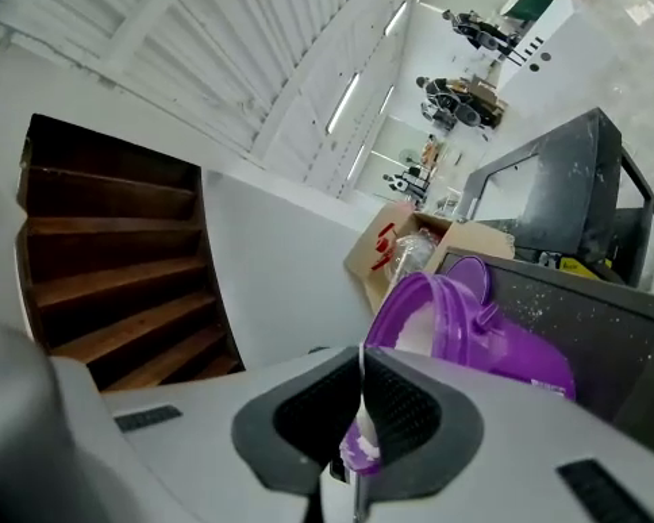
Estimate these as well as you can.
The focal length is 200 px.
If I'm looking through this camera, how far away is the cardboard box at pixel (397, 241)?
0.79 meters
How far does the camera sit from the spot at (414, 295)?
0.19 meters
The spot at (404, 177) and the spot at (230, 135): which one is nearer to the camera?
The spot at (230, 135)
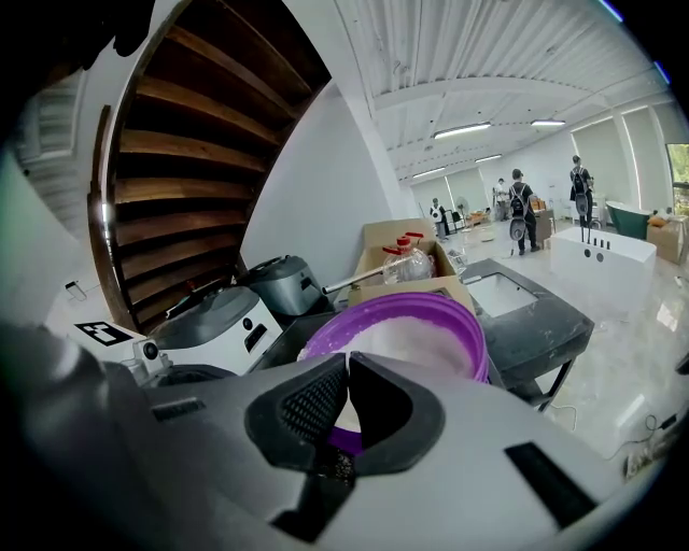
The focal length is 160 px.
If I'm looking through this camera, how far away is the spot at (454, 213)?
4.97 meters
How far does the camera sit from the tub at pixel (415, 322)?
0.19 meters
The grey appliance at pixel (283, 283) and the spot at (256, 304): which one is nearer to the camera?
The spot at (256, 304)
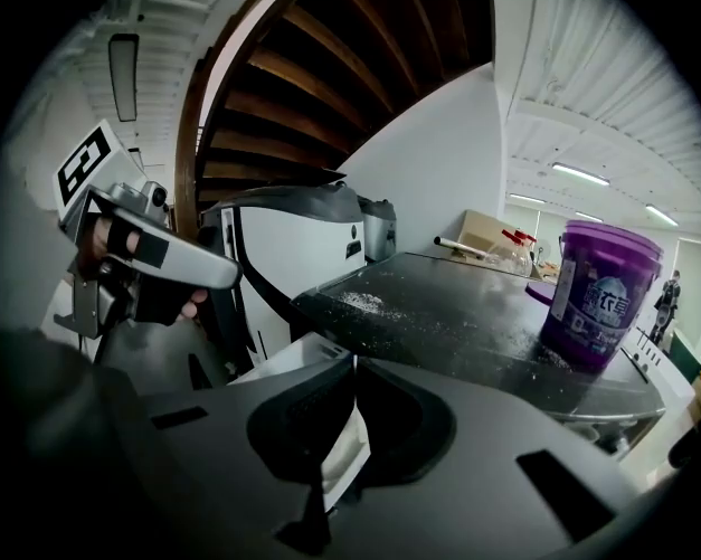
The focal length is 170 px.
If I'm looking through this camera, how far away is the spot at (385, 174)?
1.37 meters
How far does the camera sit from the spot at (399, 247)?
1.57 meters
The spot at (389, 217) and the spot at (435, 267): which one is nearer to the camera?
The spot at (435, 267)
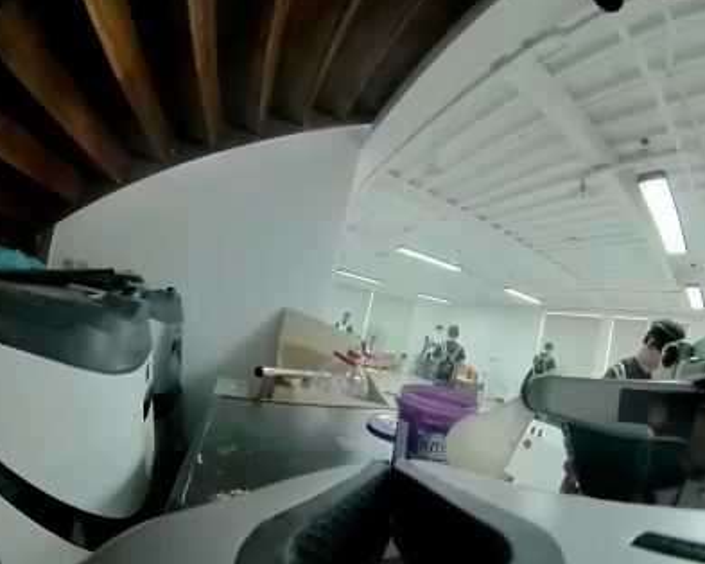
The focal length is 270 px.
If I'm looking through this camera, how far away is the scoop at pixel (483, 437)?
0.15 meters
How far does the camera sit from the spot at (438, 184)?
2.66 meters
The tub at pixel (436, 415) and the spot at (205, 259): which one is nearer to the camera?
The tub at pixel (436, 415)
